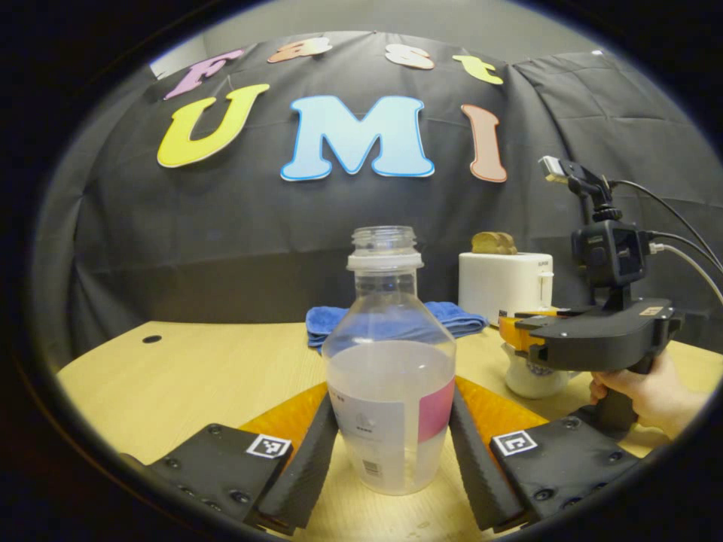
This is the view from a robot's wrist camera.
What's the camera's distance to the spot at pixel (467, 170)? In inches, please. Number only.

21.9

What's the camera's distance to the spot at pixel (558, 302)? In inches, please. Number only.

23.4

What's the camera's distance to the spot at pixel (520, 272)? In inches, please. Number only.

15.1

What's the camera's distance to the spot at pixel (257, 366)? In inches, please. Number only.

13.6

